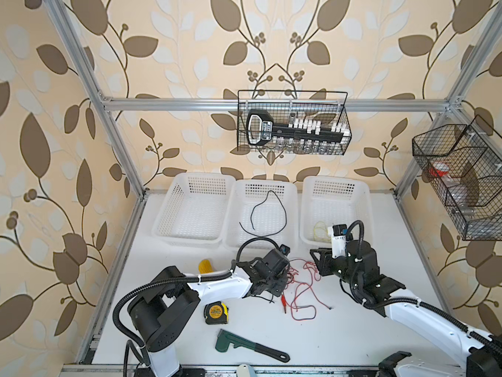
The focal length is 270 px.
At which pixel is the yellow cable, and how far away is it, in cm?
(314, 227), 108.0 cm
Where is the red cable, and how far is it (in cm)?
(310, 285), 93.8 cm
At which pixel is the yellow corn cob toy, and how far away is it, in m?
(204, 266), 0.947 m
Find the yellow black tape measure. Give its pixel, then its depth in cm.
(215, 312), 85.4 cm
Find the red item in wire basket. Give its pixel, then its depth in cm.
(438, 169), 82.0 cm
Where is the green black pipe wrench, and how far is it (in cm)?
(224, 338), 81.9 cm
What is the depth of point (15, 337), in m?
0.628
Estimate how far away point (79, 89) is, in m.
0.873
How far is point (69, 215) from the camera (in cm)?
79.9
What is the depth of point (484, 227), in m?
0.650
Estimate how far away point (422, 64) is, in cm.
84.3
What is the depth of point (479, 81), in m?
0.837
